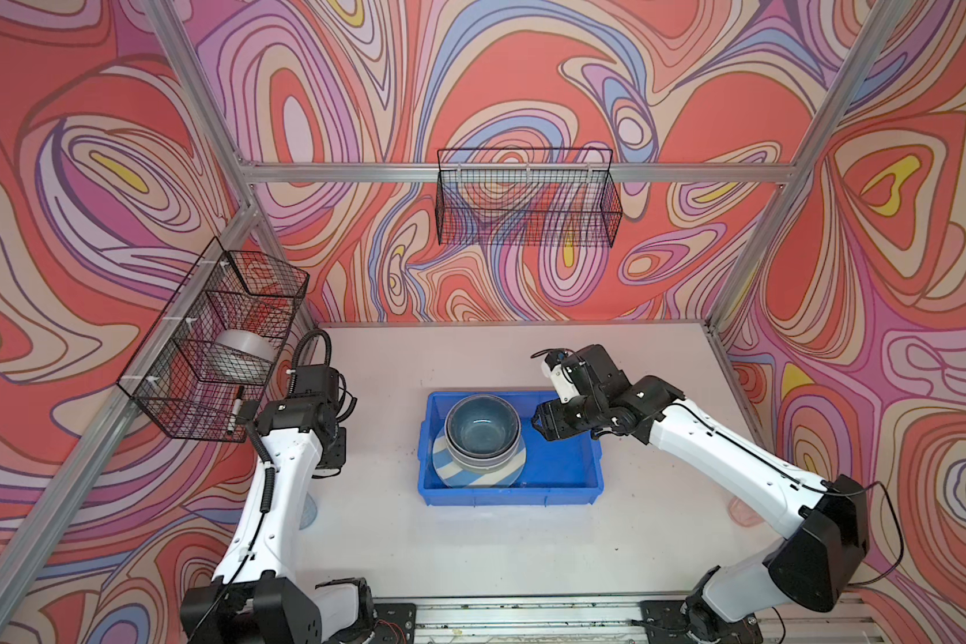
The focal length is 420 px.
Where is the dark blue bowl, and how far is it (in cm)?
(483, 433), 88.9 cm
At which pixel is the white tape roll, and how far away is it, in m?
(233, 355), 0.710 m
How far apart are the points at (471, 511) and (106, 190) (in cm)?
80.9
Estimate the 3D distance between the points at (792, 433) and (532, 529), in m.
0.63
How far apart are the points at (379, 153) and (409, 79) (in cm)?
16.0
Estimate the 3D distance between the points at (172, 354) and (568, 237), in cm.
87.3
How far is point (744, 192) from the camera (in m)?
1.00
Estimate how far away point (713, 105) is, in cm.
85.1
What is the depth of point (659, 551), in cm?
83.2
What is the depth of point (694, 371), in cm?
114.9
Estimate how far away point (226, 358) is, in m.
0.72
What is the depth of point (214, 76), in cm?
79.1
